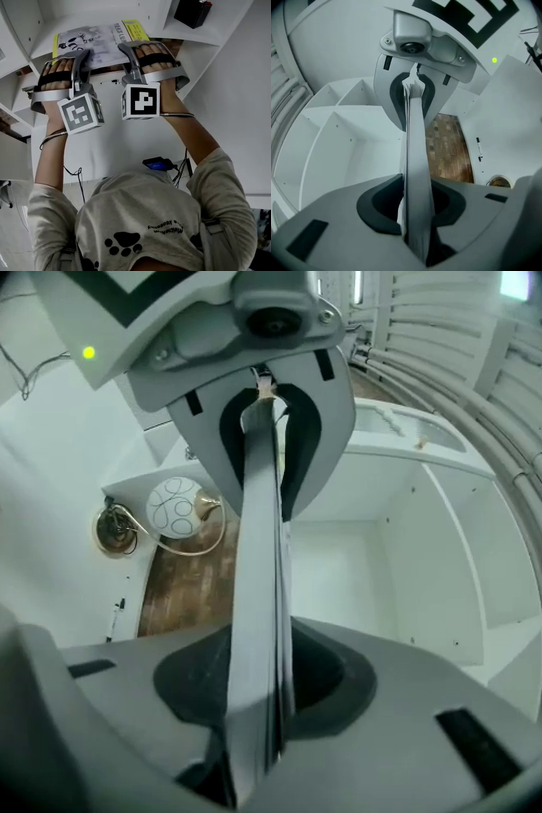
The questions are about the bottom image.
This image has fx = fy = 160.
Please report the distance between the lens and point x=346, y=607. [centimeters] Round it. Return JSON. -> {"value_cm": 35}
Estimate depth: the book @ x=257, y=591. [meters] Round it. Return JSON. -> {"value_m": 0.09}
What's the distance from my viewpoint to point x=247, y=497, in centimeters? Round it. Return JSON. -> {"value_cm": 11}
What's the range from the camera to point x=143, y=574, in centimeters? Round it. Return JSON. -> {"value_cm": 43}
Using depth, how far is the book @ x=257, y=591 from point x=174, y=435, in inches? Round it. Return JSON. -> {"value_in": 24}
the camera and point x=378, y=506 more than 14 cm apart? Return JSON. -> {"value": true}
